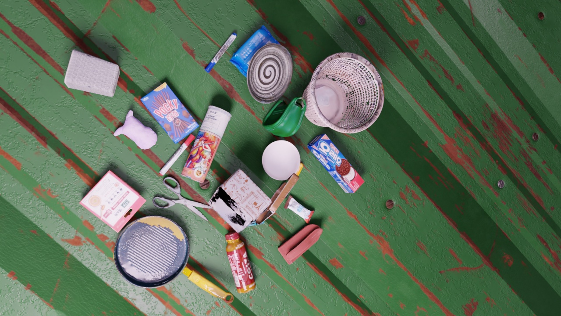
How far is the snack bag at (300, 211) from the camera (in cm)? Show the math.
Edges: (286, 201), (311, 217)
Actual size across the line of sight ≈ 9.3 cm
Apparent size = √((311 - 286)² + (217 - 201)²) = 30 px
Focal length ≈ 400 px
Depth = focal length × actual size / apparent size = 400 × 9.3 / 30 = 124.0 cm
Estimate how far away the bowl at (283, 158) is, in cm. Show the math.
Edges: (281, 139), (281, 180)
Actual size across the line of sight ≈ 12.3 cm
Apparent size = 180 - 139 = 41 px
Depth = focal length × actual size / apparent size = 400 × 12.3 / 41 = 120.0 cm
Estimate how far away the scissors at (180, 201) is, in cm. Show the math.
Edges: (162, 182), (211, 207)
Actual size across the line of sight ≈ 15.6 cm
Apparent size = √((211 - 162)² + (207 - 182)²) = 55 px
Depth = focal length × actual size / apparent size = 400 × 15.6 / 55 = 113.5 cm
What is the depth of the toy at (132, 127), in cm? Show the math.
Edges: (124, 122), (155, 143)
Actual size across the line of sight ≈ 10.5 cm
Apparent size = √((155 - 124)² + (143 - 122)²) = 37 px
Depth = focal length × actual size / apparent size = 400 × 10.5 / 37 = 113.5 cm
